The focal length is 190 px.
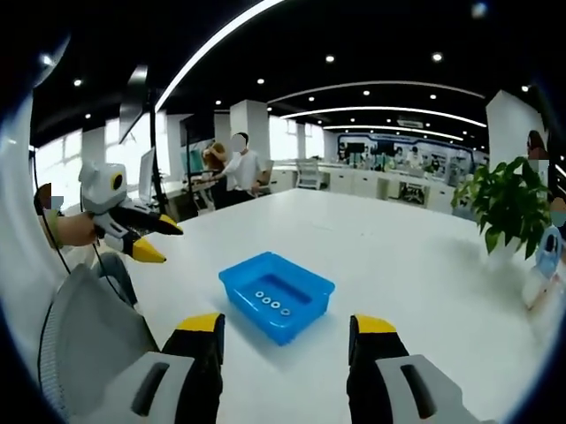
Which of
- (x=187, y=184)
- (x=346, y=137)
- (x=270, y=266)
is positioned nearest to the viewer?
(x=270, y=266)

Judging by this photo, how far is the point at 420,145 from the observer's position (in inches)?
153.71

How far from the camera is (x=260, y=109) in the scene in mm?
3736

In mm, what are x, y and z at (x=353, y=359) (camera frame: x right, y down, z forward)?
(31, 62, 66)

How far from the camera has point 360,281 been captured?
351mm

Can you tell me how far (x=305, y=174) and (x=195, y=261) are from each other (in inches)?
107.61

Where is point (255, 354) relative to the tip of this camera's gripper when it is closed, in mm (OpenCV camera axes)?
(-45, 116, 84)

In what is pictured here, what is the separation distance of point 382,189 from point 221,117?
402.0 centimetres

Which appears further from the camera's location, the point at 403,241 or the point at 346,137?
the point at 346,137

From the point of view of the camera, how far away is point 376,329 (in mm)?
77

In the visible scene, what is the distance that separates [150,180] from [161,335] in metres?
0.70

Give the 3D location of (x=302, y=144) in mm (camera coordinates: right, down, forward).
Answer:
(507, -2473, 5307)

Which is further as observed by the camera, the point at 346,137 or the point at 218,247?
the point at 346,137

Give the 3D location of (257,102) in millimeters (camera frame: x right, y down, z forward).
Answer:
(-640, -2870, 3622)

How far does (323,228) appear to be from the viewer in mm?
626

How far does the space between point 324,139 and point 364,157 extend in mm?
1481

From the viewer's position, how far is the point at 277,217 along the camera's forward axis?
29.27 inches

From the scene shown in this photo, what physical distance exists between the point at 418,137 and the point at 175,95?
20.479ft

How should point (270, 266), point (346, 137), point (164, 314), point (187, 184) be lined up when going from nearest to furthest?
point (164, 314) → point (270, 266) → point (187, 184) → point (346, 137)

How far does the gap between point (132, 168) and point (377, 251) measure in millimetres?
4268

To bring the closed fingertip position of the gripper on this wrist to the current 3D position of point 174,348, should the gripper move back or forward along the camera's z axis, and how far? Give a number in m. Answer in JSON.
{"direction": "back", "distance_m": 0.068}

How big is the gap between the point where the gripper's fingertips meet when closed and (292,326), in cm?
11.3

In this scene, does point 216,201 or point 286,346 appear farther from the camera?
point 216,201

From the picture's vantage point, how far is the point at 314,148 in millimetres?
5359

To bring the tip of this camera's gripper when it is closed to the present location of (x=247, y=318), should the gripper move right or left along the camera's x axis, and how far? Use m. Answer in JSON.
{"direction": "left", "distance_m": 0.067}

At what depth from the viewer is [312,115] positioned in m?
4.90

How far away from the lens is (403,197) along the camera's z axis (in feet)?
12.14
